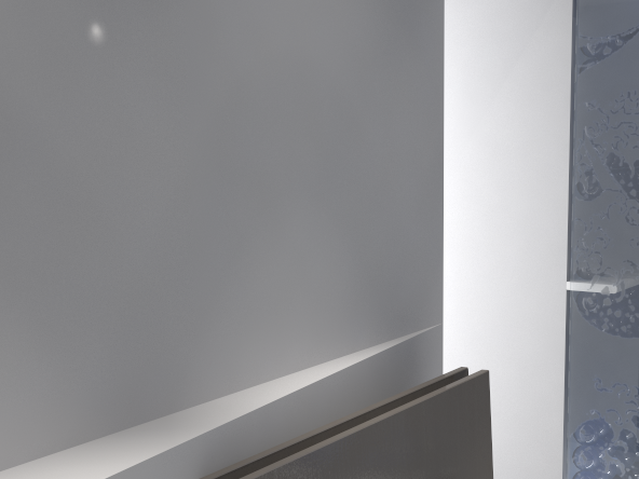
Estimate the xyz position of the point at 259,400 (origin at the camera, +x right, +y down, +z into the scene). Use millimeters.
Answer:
(-120, 323, 1902)

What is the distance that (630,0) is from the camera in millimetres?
3268

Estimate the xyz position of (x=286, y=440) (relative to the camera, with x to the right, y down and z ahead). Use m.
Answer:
(-0.07, 0.41, 1.95)

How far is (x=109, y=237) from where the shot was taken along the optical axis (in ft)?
5.46

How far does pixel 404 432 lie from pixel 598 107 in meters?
1.72

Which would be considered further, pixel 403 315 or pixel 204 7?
pixel 403 315

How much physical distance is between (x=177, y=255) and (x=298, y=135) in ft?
1.49

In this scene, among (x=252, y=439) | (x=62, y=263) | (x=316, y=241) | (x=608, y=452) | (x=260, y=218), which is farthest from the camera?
(x=608, y=452)

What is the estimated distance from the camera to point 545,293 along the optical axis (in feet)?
11.6

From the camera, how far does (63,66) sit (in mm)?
1569

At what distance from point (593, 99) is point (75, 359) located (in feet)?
7.64

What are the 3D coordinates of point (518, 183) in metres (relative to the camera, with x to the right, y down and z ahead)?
(0.74, -0.21, 3.57)

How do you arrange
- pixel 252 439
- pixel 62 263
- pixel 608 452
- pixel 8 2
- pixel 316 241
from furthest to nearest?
pixel 608 452 > pixel 316 241 > pixel 252 439 > pixel 62 263 > pixel 8 2

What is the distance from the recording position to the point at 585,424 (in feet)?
11.4

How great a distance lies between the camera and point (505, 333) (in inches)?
144

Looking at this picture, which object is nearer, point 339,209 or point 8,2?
point 8,2

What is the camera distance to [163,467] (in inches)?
62.4

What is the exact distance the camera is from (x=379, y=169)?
2.39 meters

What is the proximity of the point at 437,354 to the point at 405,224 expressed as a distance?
42cm

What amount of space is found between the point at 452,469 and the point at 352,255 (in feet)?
1.88

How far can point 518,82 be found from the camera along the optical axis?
3.54 metres

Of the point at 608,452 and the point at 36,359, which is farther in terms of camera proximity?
the point at 608,452

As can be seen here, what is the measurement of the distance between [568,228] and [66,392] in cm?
233
